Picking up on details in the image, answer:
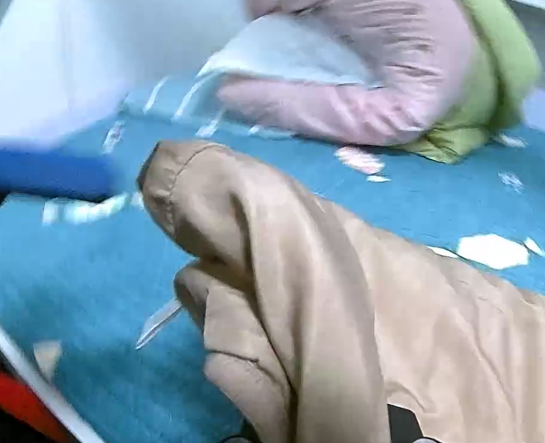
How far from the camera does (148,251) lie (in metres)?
0.39

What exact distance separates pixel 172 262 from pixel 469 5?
67.3 centimetres

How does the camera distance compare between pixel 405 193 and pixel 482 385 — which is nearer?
pixel 482 385

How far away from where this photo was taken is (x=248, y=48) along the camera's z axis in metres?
0.72

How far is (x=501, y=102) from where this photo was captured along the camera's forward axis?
24.86 inches

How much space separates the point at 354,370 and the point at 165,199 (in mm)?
61

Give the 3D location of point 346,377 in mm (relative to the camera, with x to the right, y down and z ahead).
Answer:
(14, 30, 66)

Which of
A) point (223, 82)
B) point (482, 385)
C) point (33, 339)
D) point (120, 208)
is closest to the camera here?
point (482, 385)

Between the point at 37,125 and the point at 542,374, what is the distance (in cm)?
97.5

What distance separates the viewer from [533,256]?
364mm

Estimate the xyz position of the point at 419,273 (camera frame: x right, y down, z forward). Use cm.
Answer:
(9.8, 3.3, 23.2)

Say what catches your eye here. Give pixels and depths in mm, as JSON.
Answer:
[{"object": "tan garment", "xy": [385, 328], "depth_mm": 211}, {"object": "white label", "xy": [159, 322], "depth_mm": 290}]

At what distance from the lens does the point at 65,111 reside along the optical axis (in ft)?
2.55

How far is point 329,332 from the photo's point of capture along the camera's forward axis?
7.1cm

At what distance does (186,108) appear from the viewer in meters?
0.84

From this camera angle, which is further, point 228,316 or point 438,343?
point 438,343

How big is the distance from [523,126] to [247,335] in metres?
1.20

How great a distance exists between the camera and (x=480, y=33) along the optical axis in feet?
1.82
